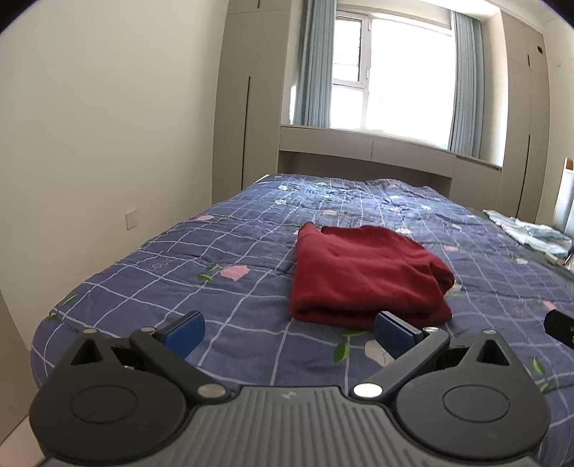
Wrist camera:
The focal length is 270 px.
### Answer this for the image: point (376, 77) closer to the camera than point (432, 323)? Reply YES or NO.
NO

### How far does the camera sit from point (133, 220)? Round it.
It's about 127 centimeters away.

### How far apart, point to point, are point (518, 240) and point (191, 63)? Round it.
Best guess: 213 centimeters.

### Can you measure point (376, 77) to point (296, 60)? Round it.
I'd say 79 centimeters.

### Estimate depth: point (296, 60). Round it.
It's roughly 193 centimeters from the lens.

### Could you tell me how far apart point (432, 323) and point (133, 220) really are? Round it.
I get 145 centimeters.

